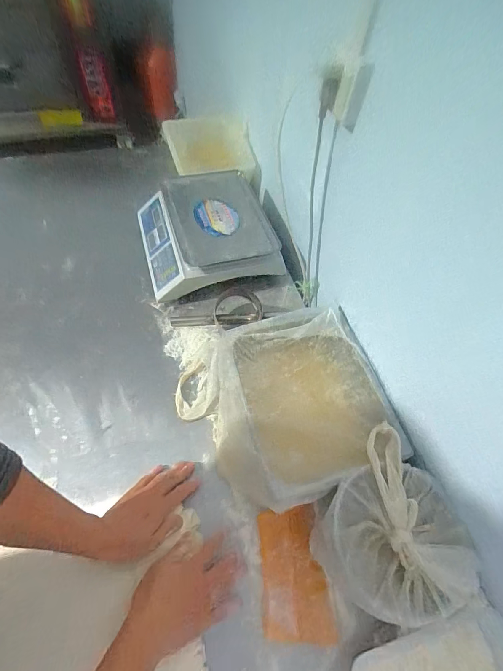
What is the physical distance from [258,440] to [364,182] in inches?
20.61

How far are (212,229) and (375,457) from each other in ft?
1.90

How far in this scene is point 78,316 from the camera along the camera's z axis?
756 mm

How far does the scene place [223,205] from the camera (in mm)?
812

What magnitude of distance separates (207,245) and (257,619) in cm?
68.6

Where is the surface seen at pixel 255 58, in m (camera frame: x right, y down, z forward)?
(0.006, -0.473, 0.571)

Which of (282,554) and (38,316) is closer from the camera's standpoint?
(282,554)

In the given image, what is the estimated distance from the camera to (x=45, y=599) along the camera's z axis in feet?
1.71

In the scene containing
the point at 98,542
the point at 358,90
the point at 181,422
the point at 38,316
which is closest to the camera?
the point at 98,542

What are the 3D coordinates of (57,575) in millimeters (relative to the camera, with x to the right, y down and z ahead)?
(-313, 386, 538)

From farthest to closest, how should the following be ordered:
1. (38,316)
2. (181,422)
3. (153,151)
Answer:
(153,151) → (38,316) → (181,422)

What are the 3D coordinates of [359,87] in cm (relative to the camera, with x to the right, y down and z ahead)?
(16.3, -37.4, 50.5)

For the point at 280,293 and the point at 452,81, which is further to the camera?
the point at 280,293

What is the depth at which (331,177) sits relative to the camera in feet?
2.17

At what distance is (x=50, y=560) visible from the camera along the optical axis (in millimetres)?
542

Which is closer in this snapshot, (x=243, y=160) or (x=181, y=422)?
(x=181, y=422)

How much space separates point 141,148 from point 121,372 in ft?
2.33

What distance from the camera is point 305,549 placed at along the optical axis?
54.5cm

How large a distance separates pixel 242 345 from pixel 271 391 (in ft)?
0.35

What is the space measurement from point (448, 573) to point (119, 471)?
20.76 inches

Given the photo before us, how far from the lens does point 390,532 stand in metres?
0.48

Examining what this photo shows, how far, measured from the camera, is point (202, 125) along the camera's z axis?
3.138ft

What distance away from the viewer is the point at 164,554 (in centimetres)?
49.2
